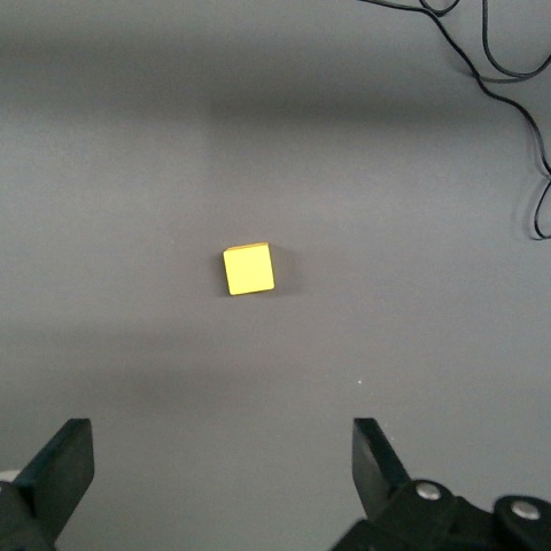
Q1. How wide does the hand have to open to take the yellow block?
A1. 4.9 centimetres

